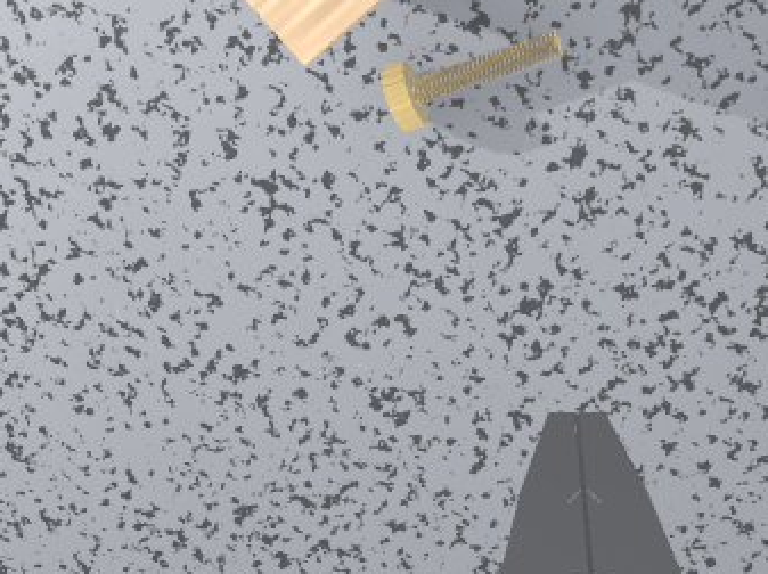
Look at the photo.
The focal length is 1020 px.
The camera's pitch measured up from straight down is 27 deg.
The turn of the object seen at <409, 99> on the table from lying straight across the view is 23 deg.
